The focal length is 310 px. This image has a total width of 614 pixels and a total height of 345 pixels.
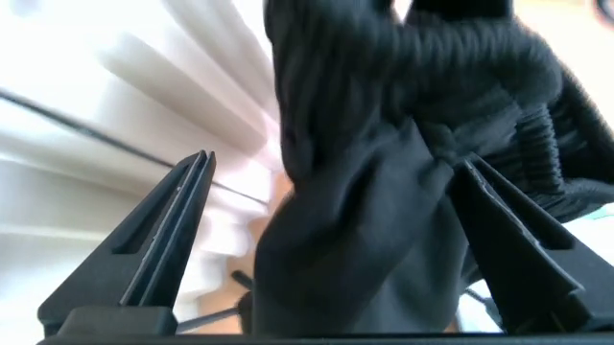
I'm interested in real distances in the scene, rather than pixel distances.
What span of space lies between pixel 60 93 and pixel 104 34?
13.4cm

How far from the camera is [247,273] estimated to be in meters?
1.352

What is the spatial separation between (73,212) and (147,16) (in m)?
0.439

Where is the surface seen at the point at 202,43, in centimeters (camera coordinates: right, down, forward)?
(-26.6, -33.8, 80.8)

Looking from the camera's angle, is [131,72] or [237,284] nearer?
[131,72]

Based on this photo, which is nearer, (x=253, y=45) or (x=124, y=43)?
(x=124, y=43)

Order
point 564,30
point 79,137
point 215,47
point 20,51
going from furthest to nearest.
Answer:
point 564,30 → point 215,47 → point 79,137 → point 20,51

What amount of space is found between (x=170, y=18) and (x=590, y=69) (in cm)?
151.0

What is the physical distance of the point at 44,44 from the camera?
0.516 m

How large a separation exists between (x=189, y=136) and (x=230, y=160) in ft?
0.743

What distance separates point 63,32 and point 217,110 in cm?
40.6

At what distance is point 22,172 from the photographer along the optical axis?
0.551 meters

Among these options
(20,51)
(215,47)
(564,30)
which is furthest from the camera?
(564,30)

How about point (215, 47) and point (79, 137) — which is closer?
point (79, 137)

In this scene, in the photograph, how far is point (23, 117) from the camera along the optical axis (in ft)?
1.664

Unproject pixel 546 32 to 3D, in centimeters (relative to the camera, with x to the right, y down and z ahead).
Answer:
(101.5, -59.4, 129.7)

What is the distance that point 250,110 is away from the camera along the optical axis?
1.072 meters

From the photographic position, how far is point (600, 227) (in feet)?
2.763

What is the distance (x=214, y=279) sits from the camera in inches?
52.94

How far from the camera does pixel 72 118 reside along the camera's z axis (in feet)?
1.875

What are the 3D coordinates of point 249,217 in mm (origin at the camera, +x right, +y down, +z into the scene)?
(-235, 188, 1331)

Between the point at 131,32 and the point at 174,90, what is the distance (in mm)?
197

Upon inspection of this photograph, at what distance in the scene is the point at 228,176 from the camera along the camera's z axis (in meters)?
1.078
